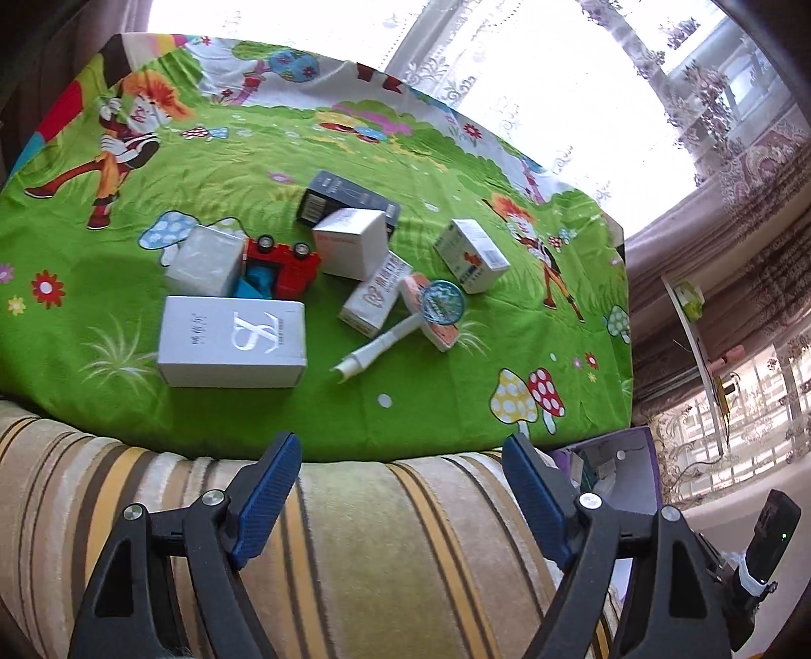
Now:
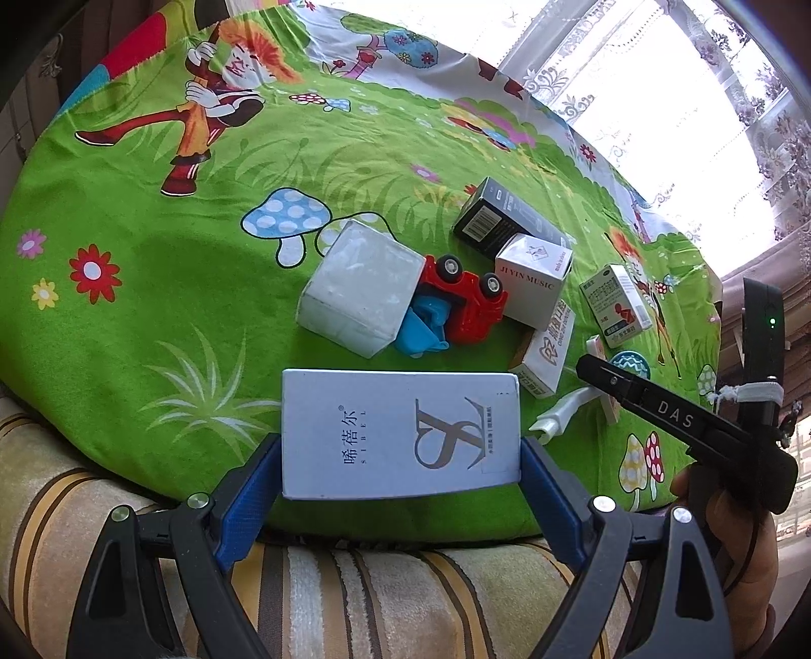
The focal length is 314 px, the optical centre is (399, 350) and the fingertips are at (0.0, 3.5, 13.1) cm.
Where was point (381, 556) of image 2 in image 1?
[233, 461]
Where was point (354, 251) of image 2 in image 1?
[196, 244]
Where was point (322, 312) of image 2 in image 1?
[177, 286]
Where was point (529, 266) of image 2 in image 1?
[336, 230]
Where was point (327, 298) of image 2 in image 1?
[177, 276]
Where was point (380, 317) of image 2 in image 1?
[209, 282]
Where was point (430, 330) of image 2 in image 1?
[257, 291]
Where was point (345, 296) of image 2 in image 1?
[188, 273]
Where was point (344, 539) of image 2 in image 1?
[207, 448]
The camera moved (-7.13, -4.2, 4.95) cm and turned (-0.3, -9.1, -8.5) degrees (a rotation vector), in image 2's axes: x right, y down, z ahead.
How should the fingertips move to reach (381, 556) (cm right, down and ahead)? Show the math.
Match in image 1: (233, 461)
Lens distortion: too large to triangulate
Depth by eye ≈ 11.6 cm
Right of the camera ≈ -0.8 cm
Down from the camera ≈ 9.1 cm
Offset = (right, down, depth) - fingertips = (-0.8, 9.1, 11.6) - (0.0, 3.5, 13.1) = (-0.8, 5.6, -1.5) cm
Would closing now pinch that exact spot? no
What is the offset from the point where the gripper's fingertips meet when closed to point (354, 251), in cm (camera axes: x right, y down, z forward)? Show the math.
Match in image 1: (196, 244)
Lens distortion: too large to triangulate
Depth by eye ≈ 12.6 cm
Right of the camera ≈ -1.9 cm
Down from the camera ≈ -4.2 cm
Offset = (right, down, depth) - fingertips = (-1.9, -4.2, 12.6) - (0.0, 3.5, 13.1) = (-1.9, -7.7, -0.5) cm
Would closing now pinch that exact spot? no
